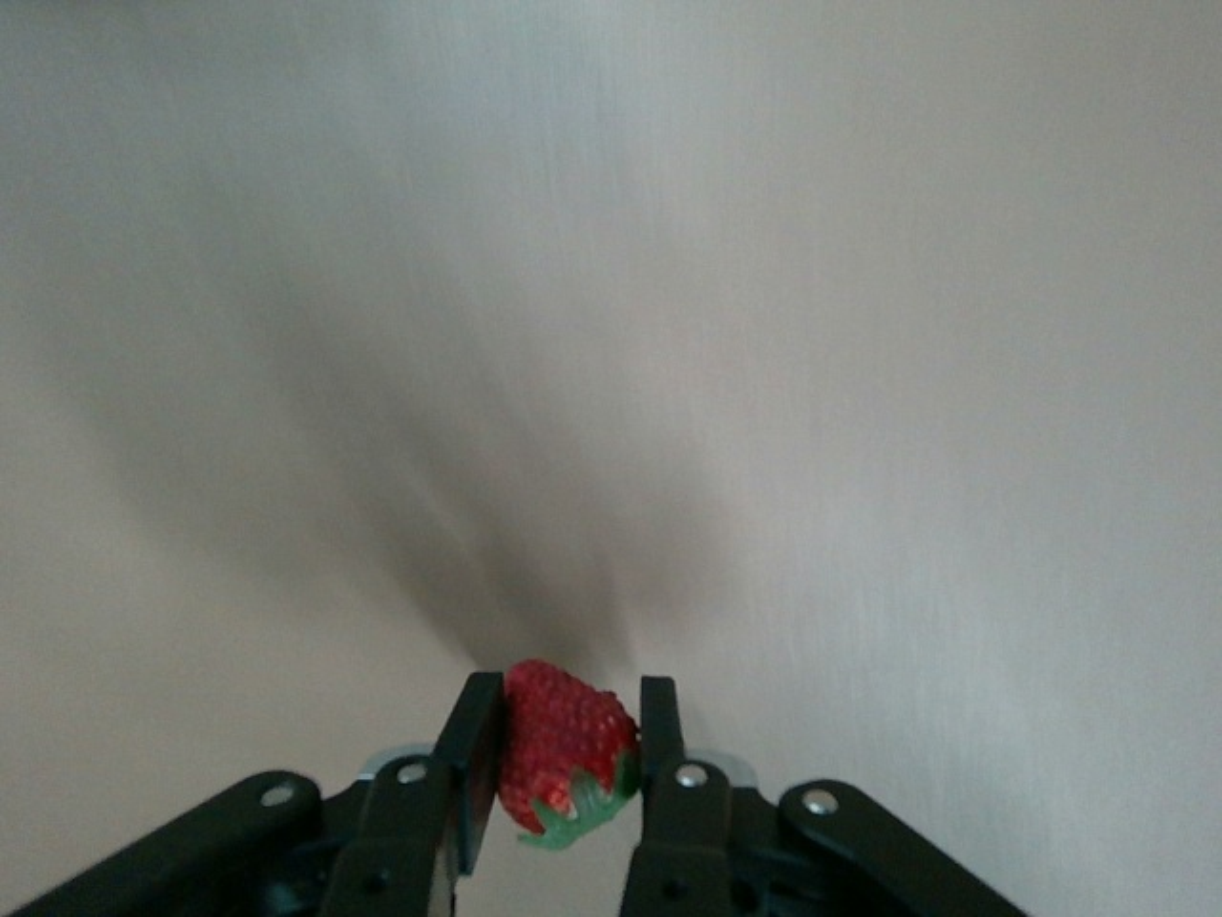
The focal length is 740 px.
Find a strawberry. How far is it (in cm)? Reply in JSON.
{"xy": [569, 763], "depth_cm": 13.1}
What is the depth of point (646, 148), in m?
0.165
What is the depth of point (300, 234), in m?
0.171
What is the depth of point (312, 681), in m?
0.184
